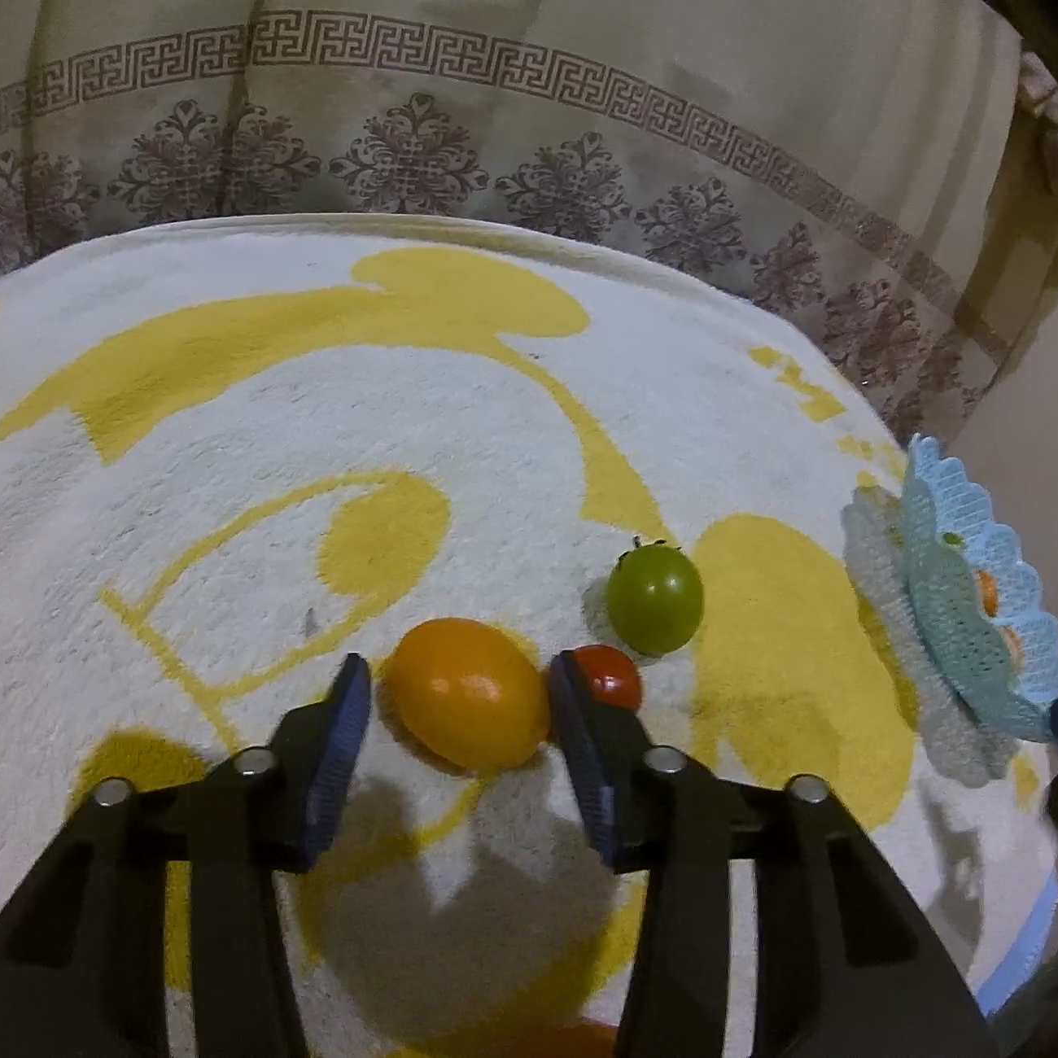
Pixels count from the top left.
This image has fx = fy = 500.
* **the green tomato near x=654, y=599 vs the orange fruit farther:** The green tomato.
* **the orange fruit grip opening:** 1.7 in.
* **measured depth of the white towel:** 6.7 in.
